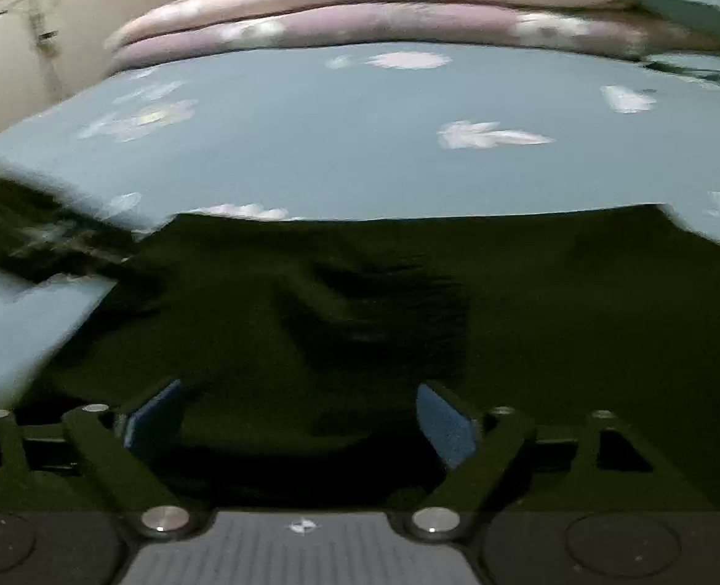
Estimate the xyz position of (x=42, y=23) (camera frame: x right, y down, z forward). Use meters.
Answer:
(-1.362, -1.202, 1.405)

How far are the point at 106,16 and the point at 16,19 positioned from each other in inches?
20.29

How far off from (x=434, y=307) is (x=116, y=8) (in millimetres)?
2407

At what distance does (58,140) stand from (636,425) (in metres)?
0.96

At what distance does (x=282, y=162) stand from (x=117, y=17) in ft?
6.97

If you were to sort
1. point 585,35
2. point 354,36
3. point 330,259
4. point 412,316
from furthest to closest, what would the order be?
point 354,36 → point 585,35 → point 330,259 → point 412,316

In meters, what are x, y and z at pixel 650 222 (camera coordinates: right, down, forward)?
(0.221, -0.050, 0.293)

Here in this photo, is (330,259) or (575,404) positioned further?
(330,259)

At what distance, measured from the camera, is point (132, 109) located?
77.6 cm

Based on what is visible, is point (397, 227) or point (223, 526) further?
point (397, 227)

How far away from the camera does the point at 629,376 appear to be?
0.681 feet

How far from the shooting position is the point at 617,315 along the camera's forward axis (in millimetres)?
240

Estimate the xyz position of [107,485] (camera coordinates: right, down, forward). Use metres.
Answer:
(-0.040, 0.032, 0.062)

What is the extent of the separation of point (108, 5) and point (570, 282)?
2.42m

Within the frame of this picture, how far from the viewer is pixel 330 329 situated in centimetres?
24.5

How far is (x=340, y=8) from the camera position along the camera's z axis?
3.268ft

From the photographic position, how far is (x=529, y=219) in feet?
1.03

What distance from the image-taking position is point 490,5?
87.0 cm

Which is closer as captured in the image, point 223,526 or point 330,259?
point 223,526

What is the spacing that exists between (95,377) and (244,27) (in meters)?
1.18

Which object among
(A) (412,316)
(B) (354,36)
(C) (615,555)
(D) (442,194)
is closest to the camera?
(C) (615,555)

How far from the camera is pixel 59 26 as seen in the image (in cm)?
148.8

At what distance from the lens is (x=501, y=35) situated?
2.871 ft
